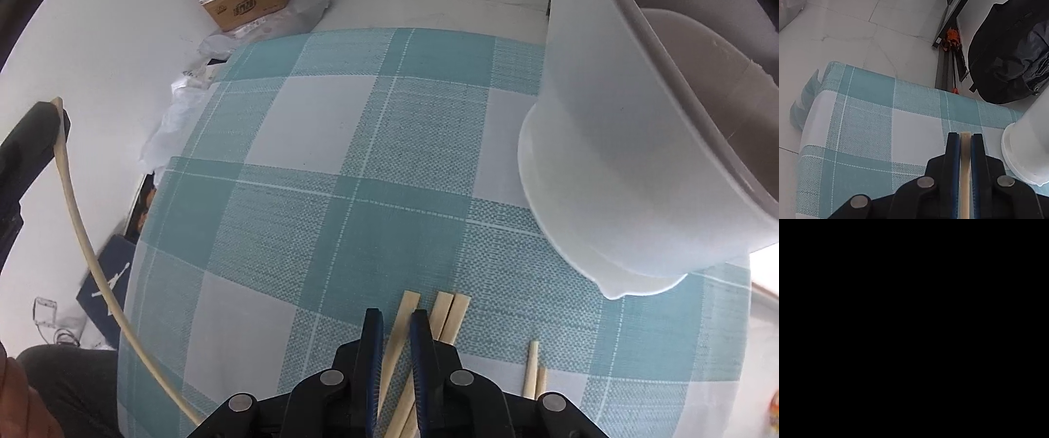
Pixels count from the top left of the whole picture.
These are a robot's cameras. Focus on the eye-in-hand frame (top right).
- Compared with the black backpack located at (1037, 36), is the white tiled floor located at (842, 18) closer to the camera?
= No
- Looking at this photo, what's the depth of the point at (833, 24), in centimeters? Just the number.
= 94.6
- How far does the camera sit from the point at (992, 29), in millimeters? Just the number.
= 573
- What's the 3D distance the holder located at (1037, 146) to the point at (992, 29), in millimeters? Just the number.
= 455
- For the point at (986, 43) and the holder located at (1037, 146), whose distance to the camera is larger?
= point at (986, 43)
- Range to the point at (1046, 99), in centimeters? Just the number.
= 22.4
